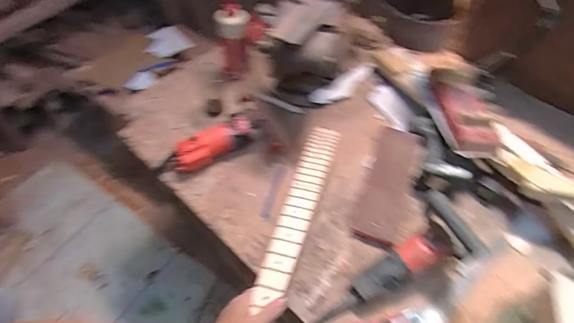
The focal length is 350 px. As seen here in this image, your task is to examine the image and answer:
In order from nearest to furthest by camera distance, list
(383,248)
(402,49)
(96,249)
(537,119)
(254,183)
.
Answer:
(383,248)
(254,183)
(537,119)
(402,49)
(96,249)

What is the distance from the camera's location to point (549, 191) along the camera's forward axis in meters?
0.665

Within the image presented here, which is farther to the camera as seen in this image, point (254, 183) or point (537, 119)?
point (537, 119)

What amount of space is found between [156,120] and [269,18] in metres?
0.375

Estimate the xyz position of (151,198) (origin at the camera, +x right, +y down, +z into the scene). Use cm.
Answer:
(-57.6, 15.5, 153.2)

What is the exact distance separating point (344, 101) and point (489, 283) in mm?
538

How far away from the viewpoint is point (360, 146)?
852 millimetres

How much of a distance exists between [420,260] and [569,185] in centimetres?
34.5

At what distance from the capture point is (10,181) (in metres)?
1.520

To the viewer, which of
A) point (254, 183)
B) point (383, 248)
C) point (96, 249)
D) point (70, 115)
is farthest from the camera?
point (70, 115)

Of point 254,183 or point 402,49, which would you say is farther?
point 402,49

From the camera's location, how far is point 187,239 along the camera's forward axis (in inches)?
57.31

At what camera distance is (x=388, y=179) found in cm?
81.5

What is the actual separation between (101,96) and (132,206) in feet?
1.541

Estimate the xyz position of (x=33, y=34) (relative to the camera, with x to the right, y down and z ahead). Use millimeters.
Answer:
(-1070, -540, 1526)

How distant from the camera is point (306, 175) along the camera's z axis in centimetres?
70.6

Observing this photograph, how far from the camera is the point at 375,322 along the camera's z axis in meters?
0.634

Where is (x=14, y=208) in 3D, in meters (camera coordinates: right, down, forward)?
(-1.091, 0.186, 1.463)

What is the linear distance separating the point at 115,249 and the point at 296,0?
120.7 cm

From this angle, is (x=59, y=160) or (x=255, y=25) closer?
(x=255, y=25)

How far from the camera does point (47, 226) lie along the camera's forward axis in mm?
1461

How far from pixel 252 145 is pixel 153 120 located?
0.264 m

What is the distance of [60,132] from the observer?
1.623m
